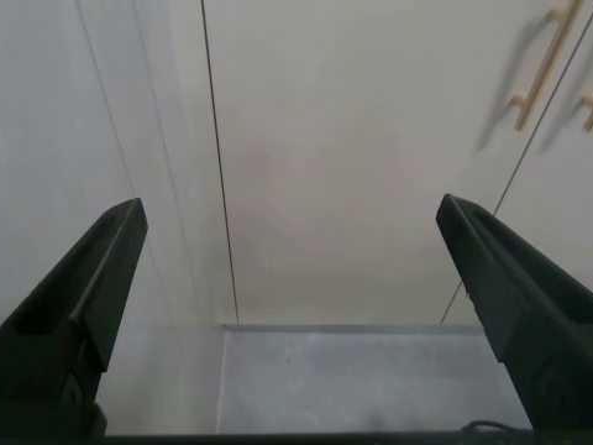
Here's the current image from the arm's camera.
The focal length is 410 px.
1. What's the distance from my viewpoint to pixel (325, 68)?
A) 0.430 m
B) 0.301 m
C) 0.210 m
A
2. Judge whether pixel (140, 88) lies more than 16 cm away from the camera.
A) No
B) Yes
B
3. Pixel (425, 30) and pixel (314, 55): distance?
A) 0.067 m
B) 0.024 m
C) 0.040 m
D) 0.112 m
D
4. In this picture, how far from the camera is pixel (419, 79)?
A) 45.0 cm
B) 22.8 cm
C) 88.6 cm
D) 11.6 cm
A
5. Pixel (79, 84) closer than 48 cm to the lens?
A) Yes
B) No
A
